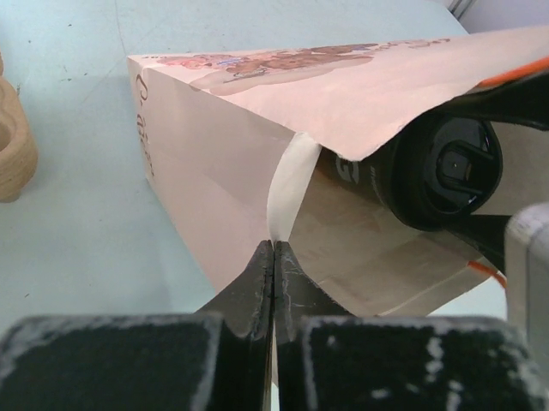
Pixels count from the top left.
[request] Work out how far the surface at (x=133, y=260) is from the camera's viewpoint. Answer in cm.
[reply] 31 cm
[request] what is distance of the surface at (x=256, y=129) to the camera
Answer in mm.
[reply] 154 mm
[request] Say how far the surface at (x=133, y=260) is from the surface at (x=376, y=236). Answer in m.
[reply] 0.20 m
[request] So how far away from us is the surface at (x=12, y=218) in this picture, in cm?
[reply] 30 cm
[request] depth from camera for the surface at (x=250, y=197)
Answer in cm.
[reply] 16 cm
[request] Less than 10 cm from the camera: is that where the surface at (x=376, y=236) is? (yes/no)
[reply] No
